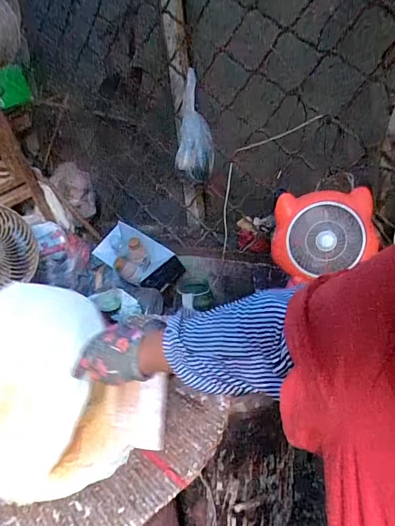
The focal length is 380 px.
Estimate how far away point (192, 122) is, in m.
1.202
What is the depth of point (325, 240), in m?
0.929
